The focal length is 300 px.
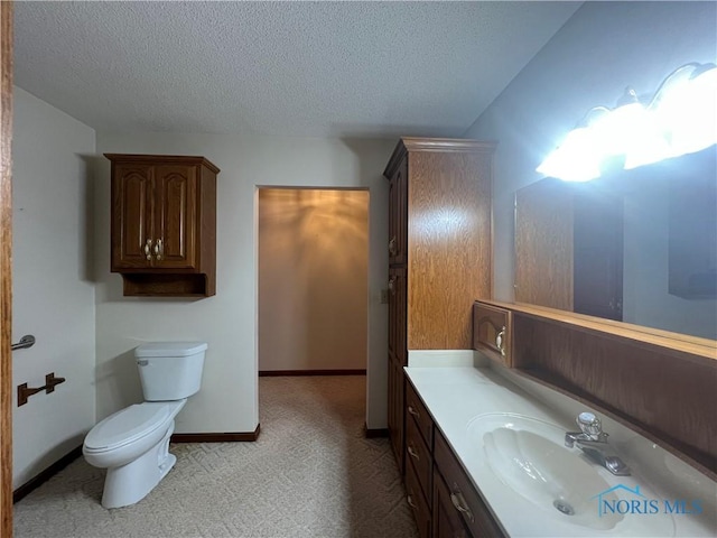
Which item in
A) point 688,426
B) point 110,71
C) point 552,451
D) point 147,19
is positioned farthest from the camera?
point 110,71

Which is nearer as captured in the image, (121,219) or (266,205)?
(121,219)

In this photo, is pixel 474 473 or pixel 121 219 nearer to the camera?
pixel 474 473

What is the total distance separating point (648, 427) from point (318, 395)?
9.12 ft

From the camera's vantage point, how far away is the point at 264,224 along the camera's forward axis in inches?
146

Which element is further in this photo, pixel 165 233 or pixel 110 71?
pixel 165 233

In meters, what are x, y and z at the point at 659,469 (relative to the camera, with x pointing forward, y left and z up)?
(0.83, -0.82, -0.54)

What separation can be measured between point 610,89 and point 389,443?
242 cm

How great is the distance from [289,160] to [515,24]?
1.64 metres

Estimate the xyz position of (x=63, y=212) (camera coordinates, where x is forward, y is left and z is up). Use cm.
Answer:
(207, 201, 38)

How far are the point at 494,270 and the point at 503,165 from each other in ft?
1.96

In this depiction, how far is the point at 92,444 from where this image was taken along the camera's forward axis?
1.60 meters

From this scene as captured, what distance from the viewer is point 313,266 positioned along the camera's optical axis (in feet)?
12.3

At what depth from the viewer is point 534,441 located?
1.07 metres

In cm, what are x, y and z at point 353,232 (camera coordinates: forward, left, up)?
(374, 6, 45)

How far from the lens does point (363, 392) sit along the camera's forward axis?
10.8 feet

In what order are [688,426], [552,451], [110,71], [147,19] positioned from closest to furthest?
[688,426] → [552,451] → [147,19] → [110,71]

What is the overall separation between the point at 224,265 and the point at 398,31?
74.1 inches

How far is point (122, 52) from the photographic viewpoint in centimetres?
146

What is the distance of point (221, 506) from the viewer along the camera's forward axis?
1.73 m

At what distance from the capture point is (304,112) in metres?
2.01

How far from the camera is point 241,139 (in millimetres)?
2355

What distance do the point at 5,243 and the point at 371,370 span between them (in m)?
2.18
